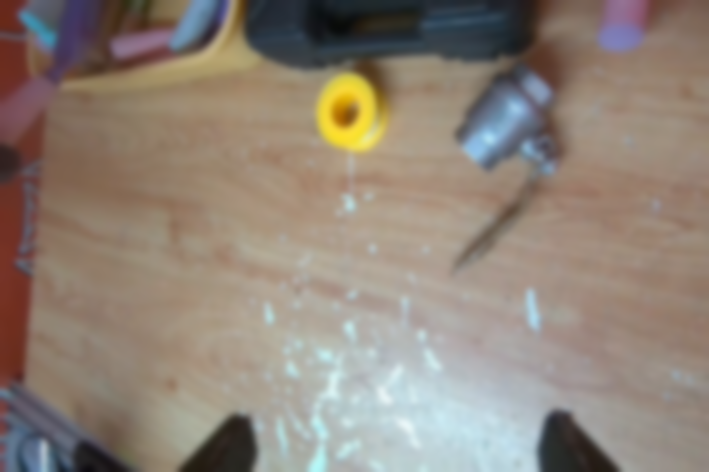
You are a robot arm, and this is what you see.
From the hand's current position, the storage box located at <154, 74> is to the left.
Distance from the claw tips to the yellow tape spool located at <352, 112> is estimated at 29.8 cm.
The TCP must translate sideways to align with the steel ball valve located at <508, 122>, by 7.0 cm to the right.
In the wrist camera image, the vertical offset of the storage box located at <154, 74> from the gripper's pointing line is 2.8 cm up.
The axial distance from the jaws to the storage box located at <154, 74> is 34.2 cm.
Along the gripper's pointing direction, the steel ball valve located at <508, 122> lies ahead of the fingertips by 19.1 cm.
